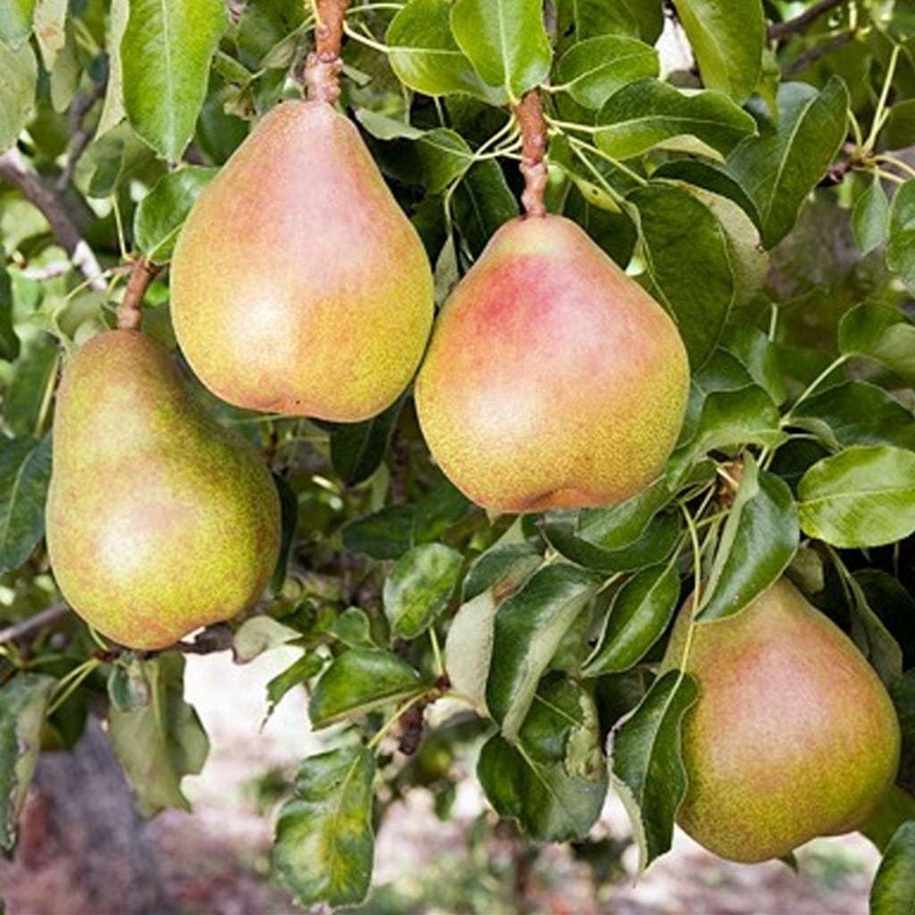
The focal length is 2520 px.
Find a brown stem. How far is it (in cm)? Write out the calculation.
Position in the image: (533, 152)
Edges: (530, 90), (535, 215)
Size in the image = √((535 − 530)² + (215 − 90)²) = 125 px
True size ≈ 3.5 cm
Depth = focal length × true size / size in the image = 2520 × 3.5 / 125 = 70.6 cm
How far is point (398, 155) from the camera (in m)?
0.77
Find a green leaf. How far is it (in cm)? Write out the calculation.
Position in the image: (652, 762)
Edges: (640, 872), (663, 675)
Size in the image = √((663 − 640)² + (872 − 675)²) = 198 px
True size ≈ 6.0 cm
Depth = focal length × true size / size in the image = 2520 × 6.0 / 198 = 76.4 cm
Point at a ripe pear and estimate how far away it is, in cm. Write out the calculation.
Position in the image: (151, 500)
Edges: (104, 333), (189, 630)
Size in the image = √((189 − 104)² + (630 − 333)²) = 309 px
True size ≈ 9.7 cm
Depth = focal length × true size / size in the image = 2520 × 9.7 / 309 = 79.1 cm
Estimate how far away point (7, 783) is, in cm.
96.4
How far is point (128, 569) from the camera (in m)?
0.77
